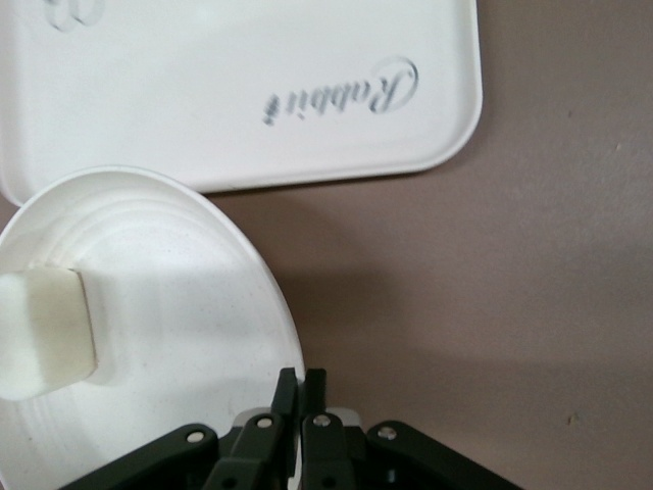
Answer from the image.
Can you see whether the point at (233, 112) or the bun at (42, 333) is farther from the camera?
The point at (233, 112).
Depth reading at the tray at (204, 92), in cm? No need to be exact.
23 cm.
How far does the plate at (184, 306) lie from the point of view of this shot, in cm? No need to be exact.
19 cm.
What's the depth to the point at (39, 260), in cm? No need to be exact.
20 cm.
